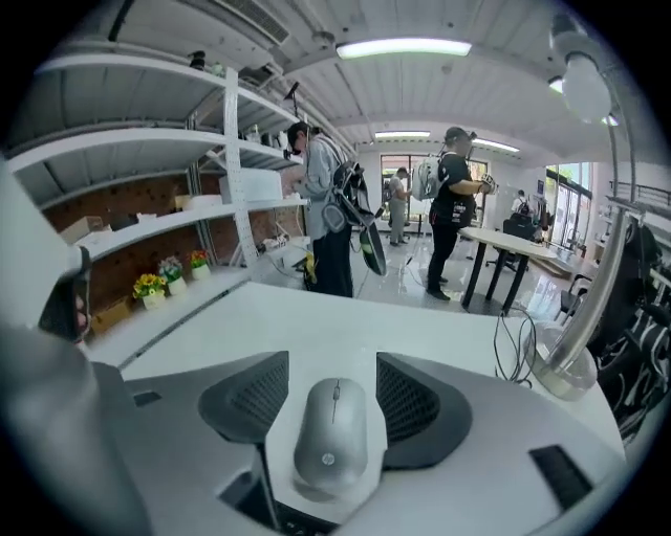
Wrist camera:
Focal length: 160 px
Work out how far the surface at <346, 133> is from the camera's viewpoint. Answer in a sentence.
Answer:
The estimated depth of the surface at <346, 133> from the camera is 3.10 m.
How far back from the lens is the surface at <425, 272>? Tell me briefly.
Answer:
The surface at <425, 272> sits 2.17 m from the camera.
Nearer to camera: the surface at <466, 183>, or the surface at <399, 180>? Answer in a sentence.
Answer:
Weighing the surface at <466, 183> against the surface at <399, 180> for camera distance, the nearer is the surface at <466, 183>.
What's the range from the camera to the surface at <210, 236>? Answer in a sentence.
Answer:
The photo places the surface at <210, 236> at a depth of 1.20 m.
